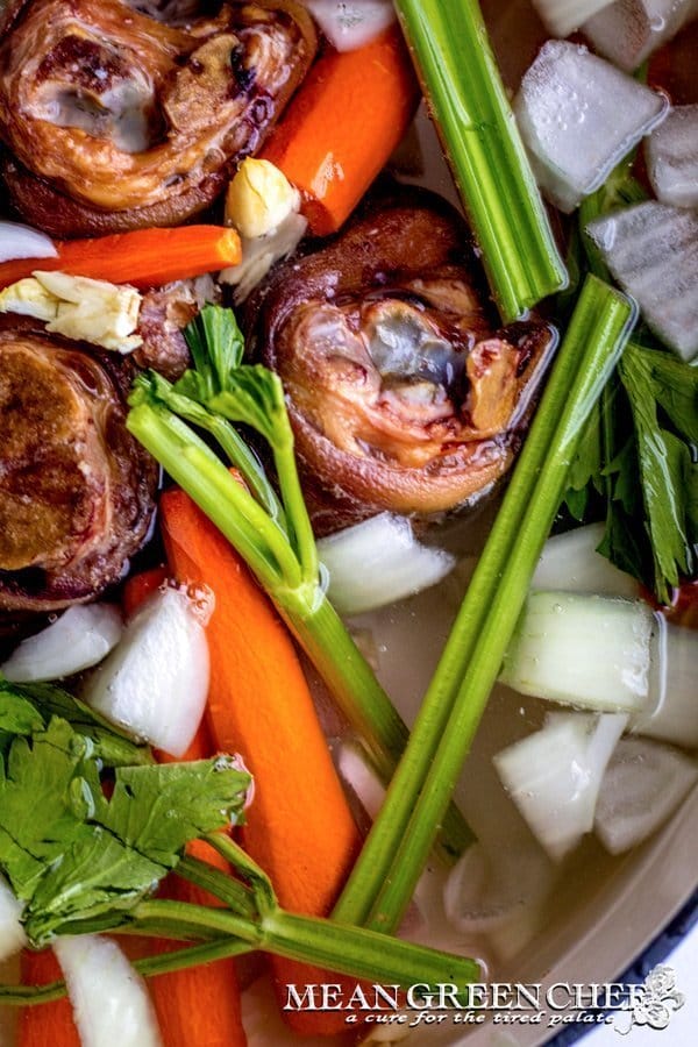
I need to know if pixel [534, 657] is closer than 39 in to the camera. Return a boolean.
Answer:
true
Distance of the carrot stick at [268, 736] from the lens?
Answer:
Maybe 16.5 in.
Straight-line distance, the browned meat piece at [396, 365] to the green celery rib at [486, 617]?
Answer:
It comes to 2.7 in.
